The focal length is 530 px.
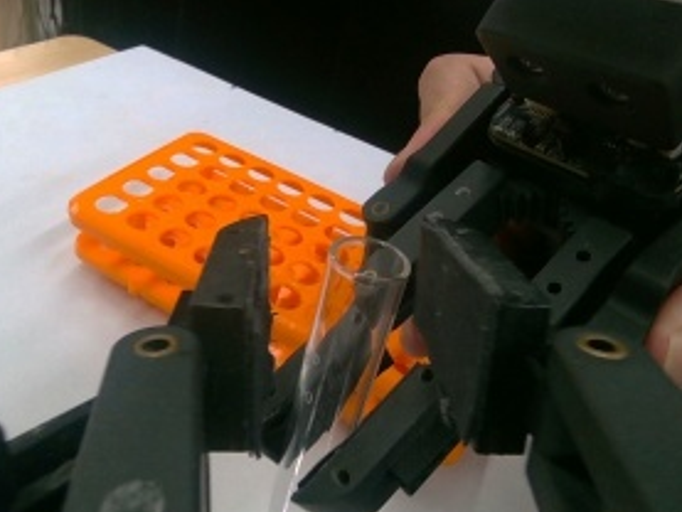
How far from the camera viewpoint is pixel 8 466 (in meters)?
0.06

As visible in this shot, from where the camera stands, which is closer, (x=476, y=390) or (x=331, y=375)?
(x=476, y=390)

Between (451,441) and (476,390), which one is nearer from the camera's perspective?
(476,390)

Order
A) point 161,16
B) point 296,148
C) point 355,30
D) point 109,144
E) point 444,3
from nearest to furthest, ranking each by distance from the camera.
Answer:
point 109,144, point 296,148, point 444,3, point 355,30, point 161,16

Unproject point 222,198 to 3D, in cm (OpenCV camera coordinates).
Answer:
(-7.1, -3.5, 31.5)

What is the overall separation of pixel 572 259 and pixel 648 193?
0.02 metres

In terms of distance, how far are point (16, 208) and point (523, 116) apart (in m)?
0.32

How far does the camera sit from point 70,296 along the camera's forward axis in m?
0.29

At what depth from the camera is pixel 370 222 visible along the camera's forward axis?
0.463 feet

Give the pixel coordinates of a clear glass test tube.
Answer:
(348, 328)

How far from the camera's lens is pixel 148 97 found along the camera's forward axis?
0.48 meters

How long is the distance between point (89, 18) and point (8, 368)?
1304 mm

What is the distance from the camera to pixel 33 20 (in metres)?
1.49

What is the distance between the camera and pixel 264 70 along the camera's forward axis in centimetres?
122.3

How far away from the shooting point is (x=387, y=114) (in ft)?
3.68

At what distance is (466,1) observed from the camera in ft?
3.18

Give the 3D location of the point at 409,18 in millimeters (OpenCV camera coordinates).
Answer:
(128, -452, 1023)
